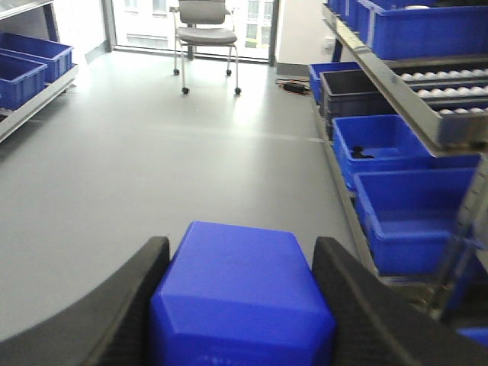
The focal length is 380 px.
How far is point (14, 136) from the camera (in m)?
2.26
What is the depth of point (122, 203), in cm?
176.3
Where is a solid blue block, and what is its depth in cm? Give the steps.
Location: (238, 300)
Opposite edges: (154, 293), (320, 293)
Apparent span = 320 - 154 = 166 px
Actual span ≈ 4.4 cm
Distance = focal length × actual span / apparent span = 380 × 4.4 / 166 = 10.1 cm
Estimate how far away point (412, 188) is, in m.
1.41
